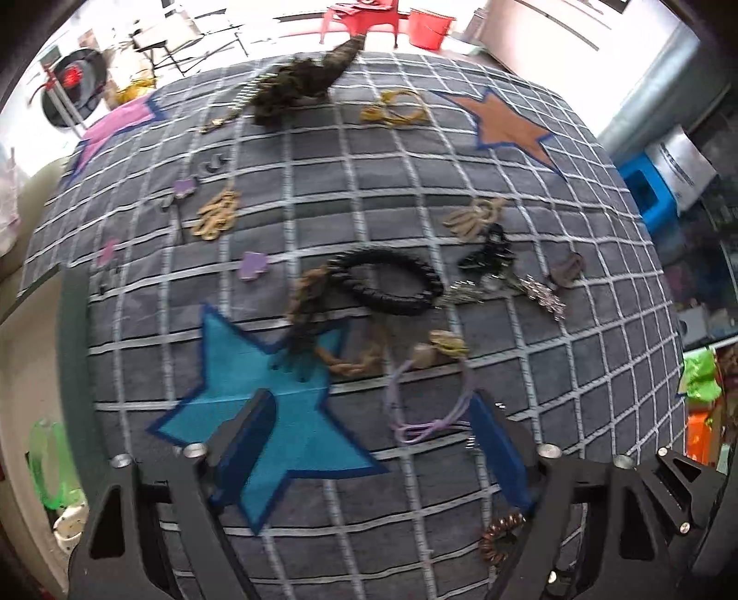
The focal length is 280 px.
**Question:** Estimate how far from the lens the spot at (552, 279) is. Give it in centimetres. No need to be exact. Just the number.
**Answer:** 17

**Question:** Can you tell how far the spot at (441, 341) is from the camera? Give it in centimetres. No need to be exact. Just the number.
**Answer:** 15

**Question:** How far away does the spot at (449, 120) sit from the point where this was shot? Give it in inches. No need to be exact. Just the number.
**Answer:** 8

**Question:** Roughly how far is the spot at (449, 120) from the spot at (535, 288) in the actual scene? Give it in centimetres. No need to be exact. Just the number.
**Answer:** 17

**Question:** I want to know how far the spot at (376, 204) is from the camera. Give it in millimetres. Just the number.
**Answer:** 175

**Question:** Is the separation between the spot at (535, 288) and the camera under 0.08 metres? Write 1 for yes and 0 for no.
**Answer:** 0

